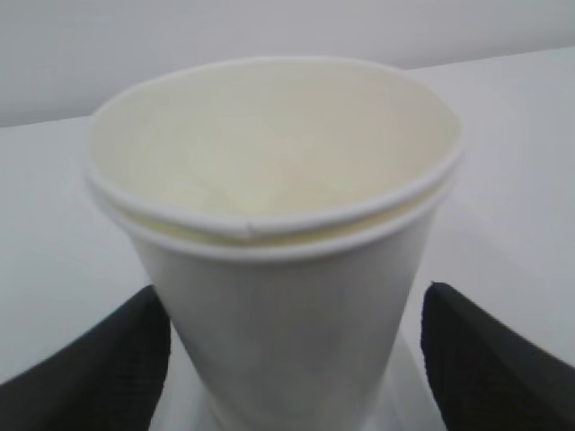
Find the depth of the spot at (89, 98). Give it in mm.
329 mm, roughly.
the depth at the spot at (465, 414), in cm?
8.8 cm from the camera.
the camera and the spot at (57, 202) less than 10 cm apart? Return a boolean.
false
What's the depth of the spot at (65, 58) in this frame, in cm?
Maybe 30.9 cm.
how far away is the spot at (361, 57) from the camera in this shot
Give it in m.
Depth: 0.349 m.
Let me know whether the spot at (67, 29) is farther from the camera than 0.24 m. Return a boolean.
true
